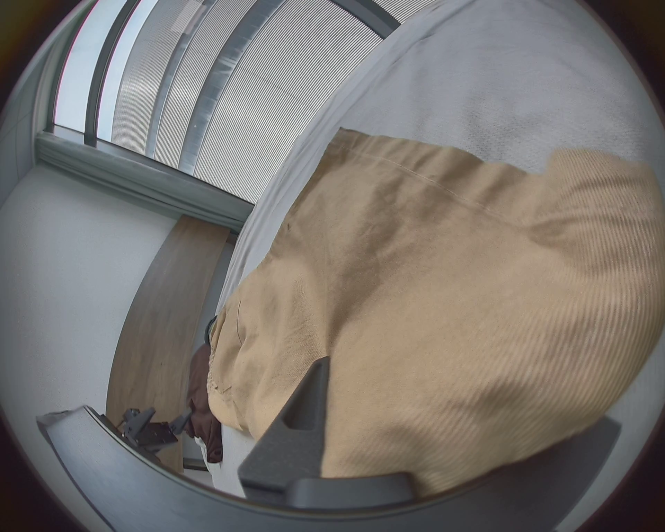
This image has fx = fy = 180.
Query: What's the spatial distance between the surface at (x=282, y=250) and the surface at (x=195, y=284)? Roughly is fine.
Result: It's about 98 centimetres.
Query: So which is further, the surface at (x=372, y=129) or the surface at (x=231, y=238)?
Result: My answer is the surface at (x=231, y=238).
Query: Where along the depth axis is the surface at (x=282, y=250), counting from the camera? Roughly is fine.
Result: It's 26 centimetres away.
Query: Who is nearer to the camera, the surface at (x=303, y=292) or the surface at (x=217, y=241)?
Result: Closer: the surface at (x=303, y=292)
